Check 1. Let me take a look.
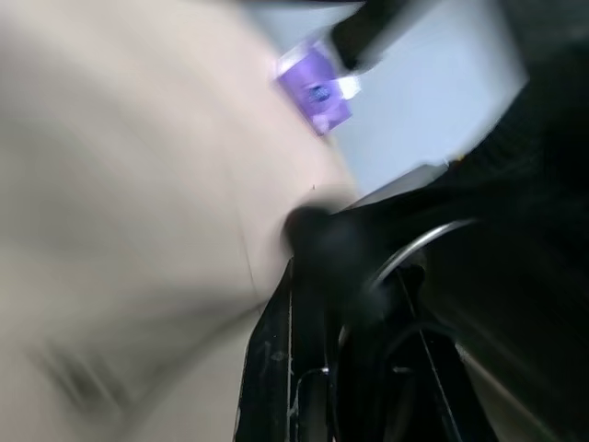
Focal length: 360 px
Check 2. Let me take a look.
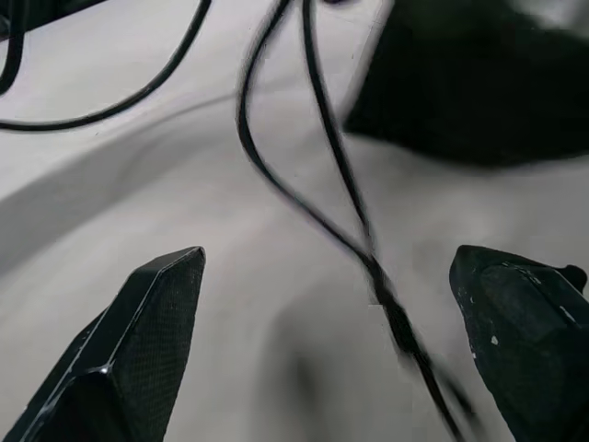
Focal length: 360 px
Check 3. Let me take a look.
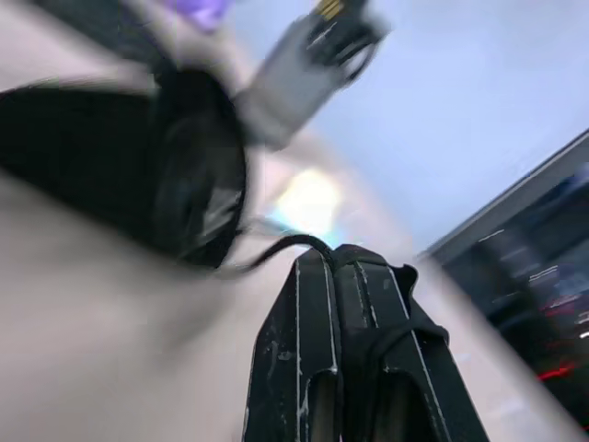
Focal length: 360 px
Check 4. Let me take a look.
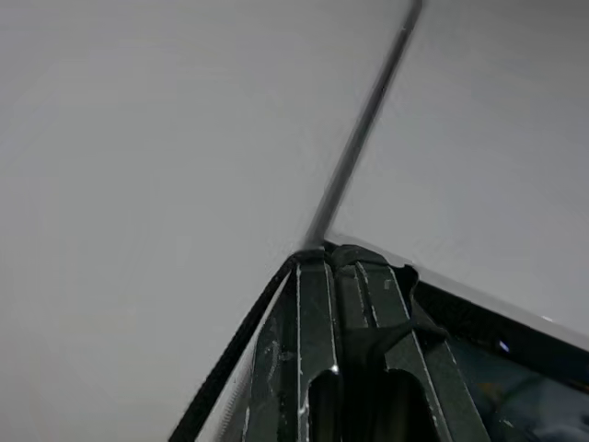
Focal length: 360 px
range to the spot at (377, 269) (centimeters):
8
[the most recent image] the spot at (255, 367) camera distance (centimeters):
6
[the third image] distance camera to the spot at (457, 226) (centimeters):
75
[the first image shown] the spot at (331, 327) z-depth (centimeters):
7
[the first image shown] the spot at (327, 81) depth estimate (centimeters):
54
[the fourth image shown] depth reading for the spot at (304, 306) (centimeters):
7
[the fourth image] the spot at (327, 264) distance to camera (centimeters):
8
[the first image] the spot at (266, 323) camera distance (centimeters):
7
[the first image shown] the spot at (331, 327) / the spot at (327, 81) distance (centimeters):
53
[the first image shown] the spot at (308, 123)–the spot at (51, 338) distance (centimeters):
52
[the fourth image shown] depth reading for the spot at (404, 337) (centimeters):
6
